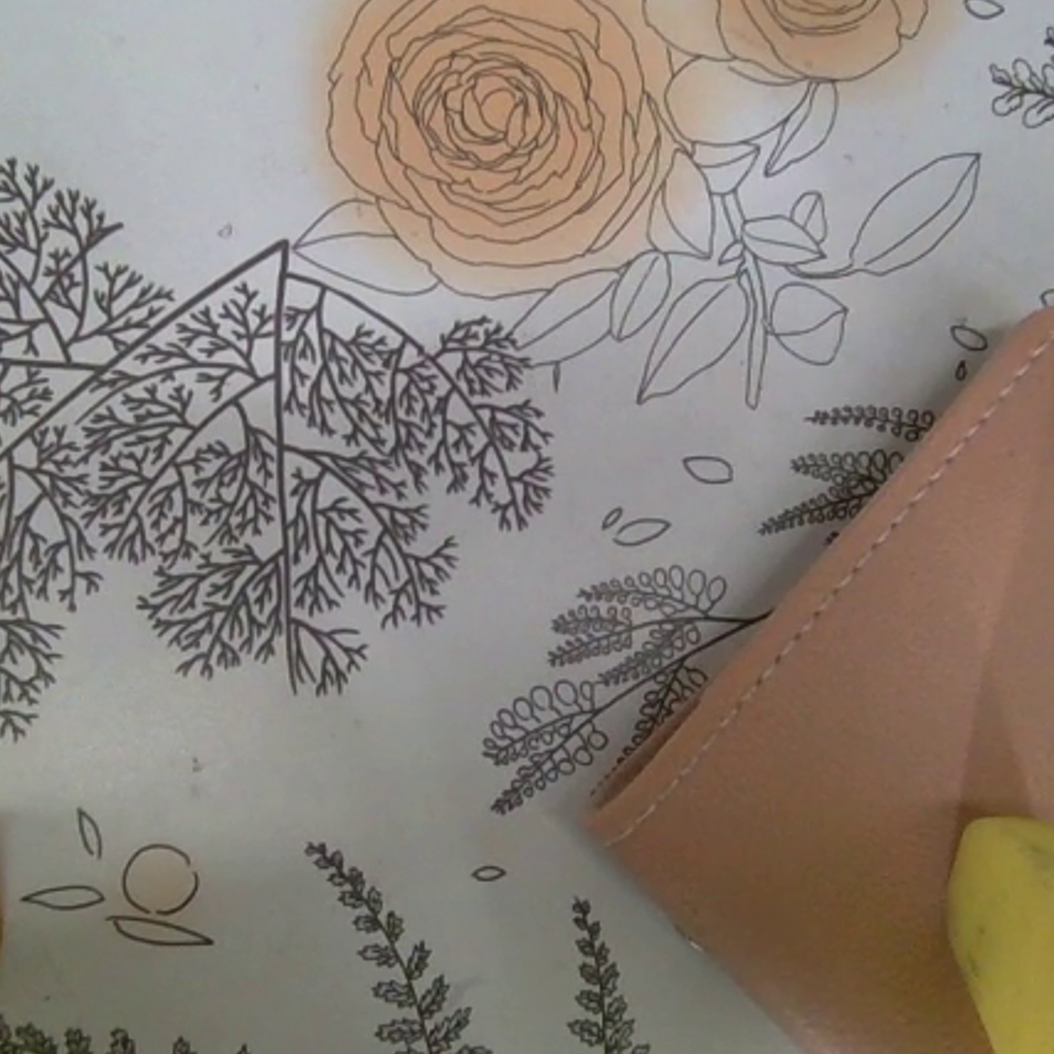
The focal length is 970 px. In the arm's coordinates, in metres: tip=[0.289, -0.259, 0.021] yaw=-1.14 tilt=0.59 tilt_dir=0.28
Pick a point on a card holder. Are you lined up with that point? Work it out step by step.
Card holder: at (963, 677)
Where the gripper would land: (464, 865)
Gap right in the image: about 0.049 m
Gap up in the image: about 0.018 m
Image right, in the arm's axes = (cos(yaw), sin(yaw)) = (cos(-1.14), sin(-1.14)) = (0.418, -0.909)
Image up, in the arm's axes = (-sin(yaw), cos(yaw)) = (0.909, 0.418)
Move = gap right * image right + gap up * image up = 0.049 * (0.418, -0.909) + 0.018 * (0.909, 0.418) = (0.037, -0.037) m
Target = tip + move = (0.289, -0.259) + (0.037, -0.037) = (0.326, -0.296) m
Length of the move = sqrt(0.037^2 + (-0.037)^2) = 0.052 m
Lined up (within 0.02 m)? 0.052 >= 0.02, so no
